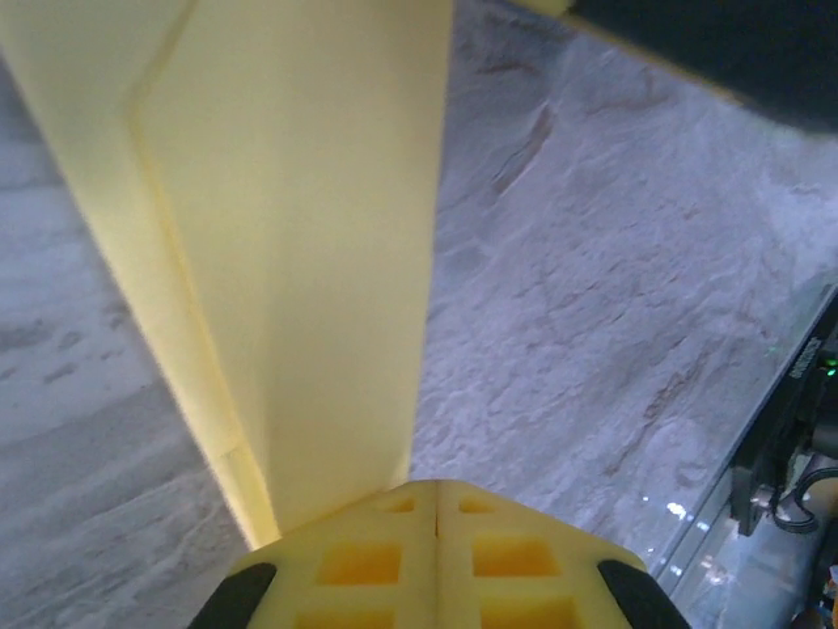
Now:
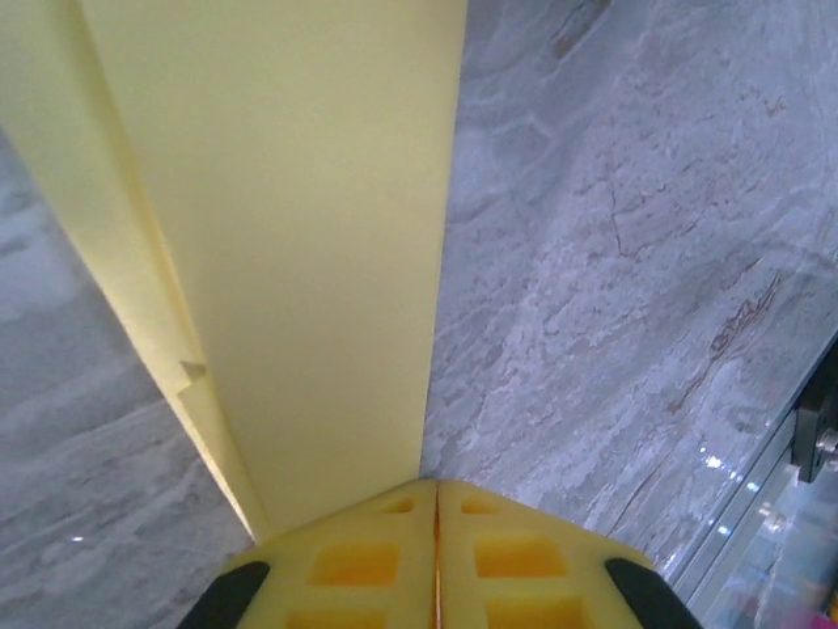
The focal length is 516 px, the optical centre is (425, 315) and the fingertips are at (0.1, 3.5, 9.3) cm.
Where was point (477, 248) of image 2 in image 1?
[429, 347]
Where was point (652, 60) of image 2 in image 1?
[579, 187]
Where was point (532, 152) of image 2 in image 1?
[476, 268]
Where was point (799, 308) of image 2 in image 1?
[727, 376]
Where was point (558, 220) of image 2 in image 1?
[499, 320]
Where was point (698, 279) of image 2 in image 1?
[628, 359]
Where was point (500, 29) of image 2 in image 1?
[450, 178]
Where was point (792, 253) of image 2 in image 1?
[717, 329]
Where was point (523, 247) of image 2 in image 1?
[468, 343]
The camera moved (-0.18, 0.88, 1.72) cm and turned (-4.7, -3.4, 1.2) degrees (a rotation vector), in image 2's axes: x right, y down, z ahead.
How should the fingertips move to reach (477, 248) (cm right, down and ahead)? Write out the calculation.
Match in image 1: (429, 347)
Lens distortion: small
Without the rotation = (429, 347) rotated by (4.7, 3.4, -1.2) degrees = (460, 304)
Shift in y = 304 - 248 = 56 px
Pixels from centre = 304 - 315 = -11 px
Depth = (focal length × move down - pixels from centre × move ahead) / shift = (516 × 0.88 - (-11) × 1.72) / 56 = (454.08 - (-18.92)) / 56 = 473 / 56 = 8.4 cm
Right of the camera = (x - centre x) × depth / focal length = (477 - 425) × 8.4 / 516 = 0.8 cm
Down from the camera = (y - centre y) × depth / focal length = (248 - 315) × 8.4 / 516 = -1.1 cm
Offset = (right, down, depth) - fingertips = (0.8, -1.1, 8.4) - (0.1, 3.5, 9.3) = (0.7, -4.6, -0.9) cm
If I closed now, would that point be between the fingertips? no
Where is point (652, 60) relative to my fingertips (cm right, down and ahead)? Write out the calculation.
Match in image 1: (579, 187)
Lens distortion: small
Without the rotation = (579, 187) rotated by (4.7, 3.4, -1.2) degrees = (614, 134)
Shift in y = 134 - 60 = 74 px
Pixels from centre = 134 - 315 = -181 px
Depth = (focal length × move down - pixels from centre × move ahead) / shift = (516 × 0.88 - (-181) × 1.72) / 74 = (454.08 - (-311.32)) / 74 = 765.4 / 74 = 10.3 cm
Right of the camera = (x - centre x) × depth / focal length = (652 - 425) × 10.3 / 516 = 4.5 cm
Down from the camera = (y - centre y) × depth / focal length = (60 - 315) × 10.3 / 516 = -5.1 cm
Offset = (right, down, depth) - fingertips = (4.5, -5.1, 10.3) - (0.1, 3.5, 9.3) = (4.4, -8.6, 1.0) cm
If I closed now, would that point be between the fingertips? no
